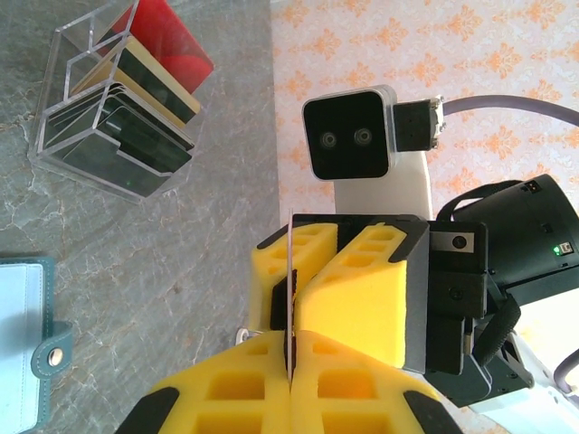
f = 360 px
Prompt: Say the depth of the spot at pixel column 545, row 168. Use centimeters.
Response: Roughly 60.8 centimeters.

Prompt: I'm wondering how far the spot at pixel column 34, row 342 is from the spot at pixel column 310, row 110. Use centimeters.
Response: About 20.9 centimeters.

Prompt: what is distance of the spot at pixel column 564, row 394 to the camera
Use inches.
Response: I'd estimate 11.2 inches.

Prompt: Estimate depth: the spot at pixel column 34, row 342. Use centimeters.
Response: Approximately 21.0 centimeters.

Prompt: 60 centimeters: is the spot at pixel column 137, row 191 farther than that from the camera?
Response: nope

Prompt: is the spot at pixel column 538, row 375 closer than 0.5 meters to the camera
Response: yep

